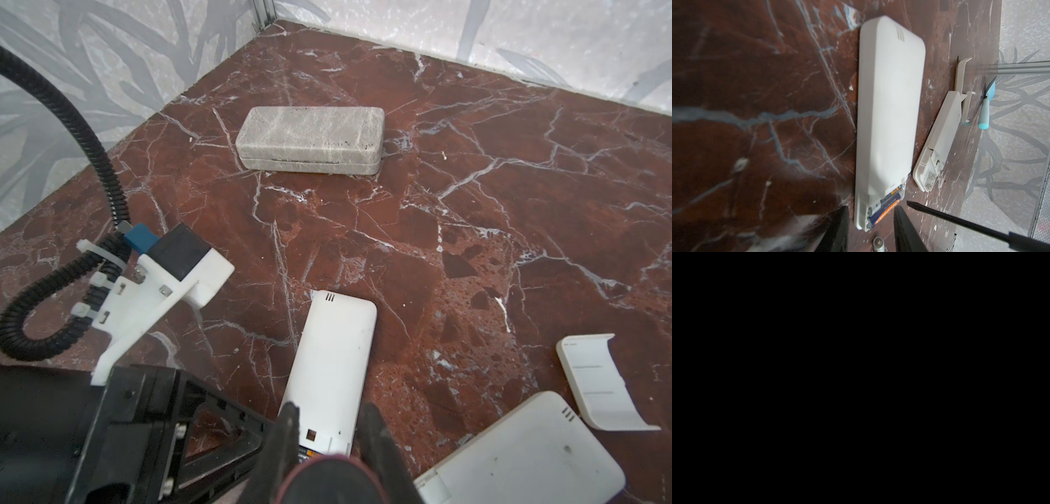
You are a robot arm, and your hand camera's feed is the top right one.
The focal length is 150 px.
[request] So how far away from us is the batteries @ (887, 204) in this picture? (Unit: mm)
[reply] ~110 mm
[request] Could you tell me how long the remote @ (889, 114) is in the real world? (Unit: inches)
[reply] ~4.7 in
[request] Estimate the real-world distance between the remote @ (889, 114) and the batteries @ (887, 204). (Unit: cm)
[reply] ~6.5 cm
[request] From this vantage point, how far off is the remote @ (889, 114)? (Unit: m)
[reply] ~0.089 m
